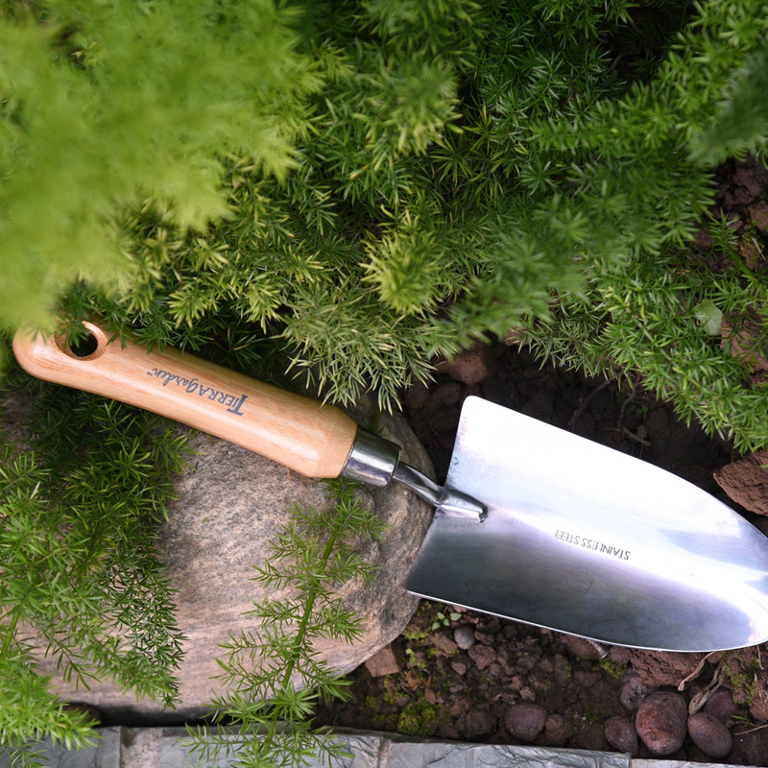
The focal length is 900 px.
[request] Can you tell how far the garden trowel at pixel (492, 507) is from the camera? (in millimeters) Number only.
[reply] 360
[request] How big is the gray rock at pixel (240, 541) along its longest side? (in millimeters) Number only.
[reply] 167
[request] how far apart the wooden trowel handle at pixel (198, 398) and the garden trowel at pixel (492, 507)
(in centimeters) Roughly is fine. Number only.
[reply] 12
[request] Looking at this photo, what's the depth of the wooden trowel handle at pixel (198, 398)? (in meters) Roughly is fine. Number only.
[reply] 0.31
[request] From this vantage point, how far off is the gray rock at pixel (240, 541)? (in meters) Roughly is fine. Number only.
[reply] 0.34
